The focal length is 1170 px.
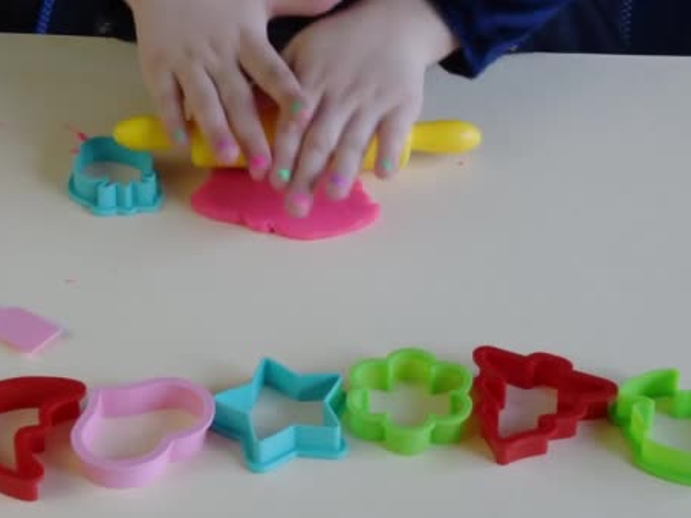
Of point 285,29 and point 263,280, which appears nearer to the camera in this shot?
point 263,280

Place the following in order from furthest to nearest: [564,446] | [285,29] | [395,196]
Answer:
[285,29], [395,196], [564,446]

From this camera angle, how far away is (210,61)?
662 mm

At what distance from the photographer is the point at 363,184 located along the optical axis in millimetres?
651

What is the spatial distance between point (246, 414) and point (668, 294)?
222 mm

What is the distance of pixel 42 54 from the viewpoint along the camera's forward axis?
763 mm

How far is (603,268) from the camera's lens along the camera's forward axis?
0.59m

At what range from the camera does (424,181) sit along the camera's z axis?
654mm

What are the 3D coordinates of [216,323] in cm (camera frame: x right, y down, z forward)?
(-6, 3, 55)

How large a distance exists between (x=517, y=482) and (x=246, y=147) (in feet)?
0.81

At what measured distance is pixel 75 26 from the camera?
0.96m

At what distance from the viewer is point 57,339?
1.75 ft

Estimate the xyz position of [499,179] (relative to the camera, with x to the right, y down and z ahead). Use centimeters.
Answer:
(9, -4, 66)

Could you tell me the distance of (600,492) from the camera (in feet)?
1.56

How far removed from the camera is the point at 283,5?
0.72 meters

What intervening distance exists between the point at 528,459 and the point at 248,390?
121mm

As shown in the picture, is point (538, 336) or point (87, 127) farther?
point (87, 127)

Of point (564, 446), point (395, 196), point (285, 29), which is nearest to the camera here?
point (564, 446)

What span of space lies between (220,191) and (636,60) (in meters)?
0.31

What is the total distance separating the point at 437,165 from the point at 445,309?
0.13 meters

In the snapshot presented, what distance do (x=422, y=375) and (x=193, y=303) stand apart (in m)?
0.12

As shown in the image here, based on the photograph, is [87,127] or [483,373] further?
[87,127]

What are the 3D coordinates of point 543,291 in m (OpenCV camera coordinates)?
(0.10, 0.02, 0.57)
